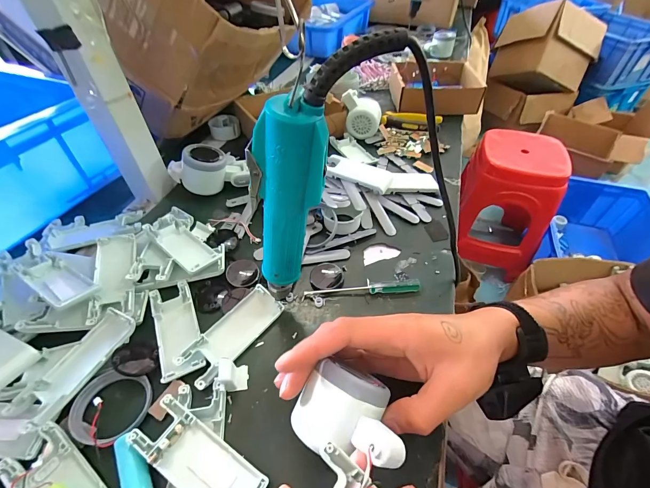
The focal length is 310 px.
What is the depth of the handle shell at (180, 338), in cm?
31.0
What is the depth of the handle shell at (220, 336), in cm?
30.6
